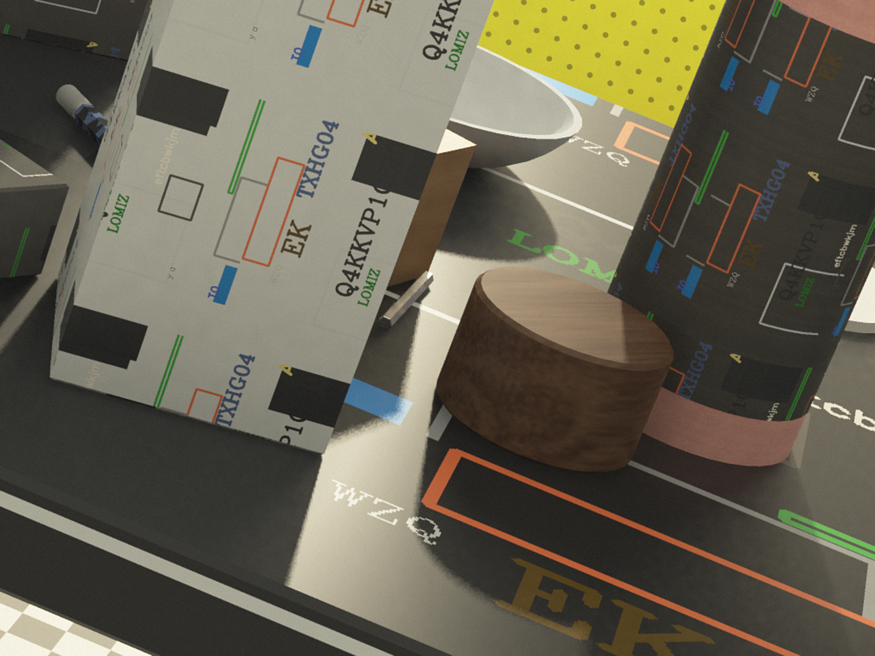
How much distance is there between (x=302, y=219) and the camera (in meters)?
0.677

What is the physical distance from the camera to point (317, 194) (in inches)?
26.59

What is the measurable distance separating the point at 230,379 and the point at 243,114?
7.0cm

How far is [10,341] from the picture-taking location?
2.301ft

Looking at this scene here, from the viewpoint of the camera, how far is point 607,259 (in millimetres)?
926

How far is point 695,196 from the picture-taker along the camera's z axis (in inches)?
30.61

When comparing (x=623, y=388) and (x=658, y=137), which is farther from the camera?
(x=658, y=137)

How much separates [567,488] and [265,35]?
0.158 meters

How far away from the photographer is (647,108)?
9.971 feet

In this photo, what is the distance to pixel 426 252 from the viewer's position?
2.764 ft

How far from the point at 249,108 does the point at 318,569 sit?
0.366 ft

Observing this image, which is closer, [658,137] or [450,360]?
[450,360]

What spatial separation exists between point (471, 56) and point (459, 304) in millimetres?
182

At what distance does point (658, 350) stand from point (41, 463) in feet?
0.625

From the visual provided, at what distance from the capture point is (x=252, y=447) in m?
0.694

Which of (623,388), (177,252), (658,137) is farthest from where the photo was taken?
(658,137)

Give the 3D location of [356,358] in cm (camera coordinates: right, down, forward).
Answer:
(-2.0, 0.8, 69.4)

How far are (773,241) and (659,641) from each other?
0.144 m

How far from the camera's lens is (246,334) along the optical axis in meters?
0.688

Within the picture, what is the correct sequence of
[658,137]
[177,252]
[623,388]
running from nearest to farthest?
[177,252], [623,388], [658,137]

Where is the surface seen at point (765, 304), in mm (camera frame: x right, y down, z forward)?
(91, -7, 777)

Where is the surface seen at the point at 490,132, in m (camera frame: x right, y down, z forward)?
(0.017, -0.065, 0.924)
